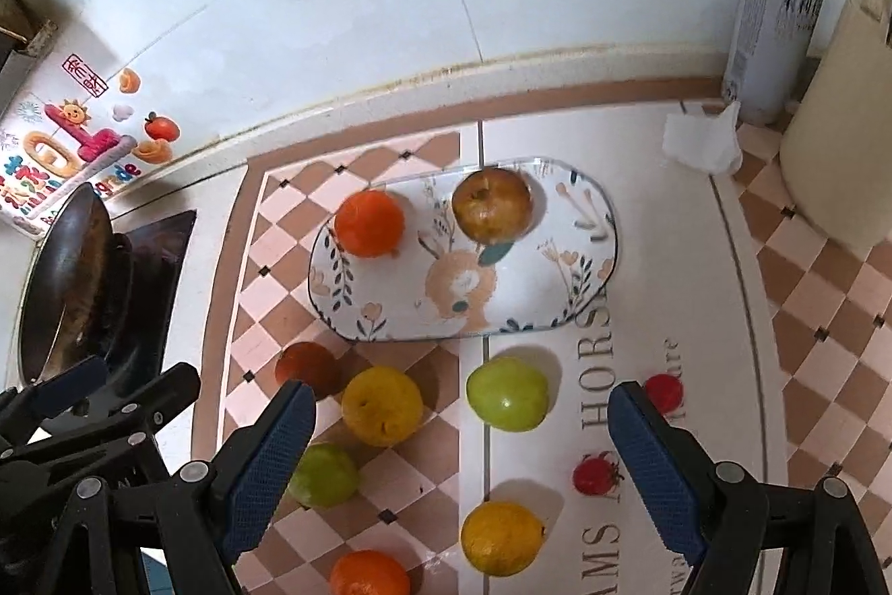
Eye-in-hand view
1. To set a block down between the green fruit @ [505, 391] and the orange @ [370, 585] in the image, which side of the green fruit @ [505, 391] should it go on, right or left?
left
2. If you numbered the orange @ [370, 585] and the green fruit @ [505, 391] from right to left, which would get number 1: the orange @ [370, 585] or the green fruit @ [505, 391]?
the green fruit
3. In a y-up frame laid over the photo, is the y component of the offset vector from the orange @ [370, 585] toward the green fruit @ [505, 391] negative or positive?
positive
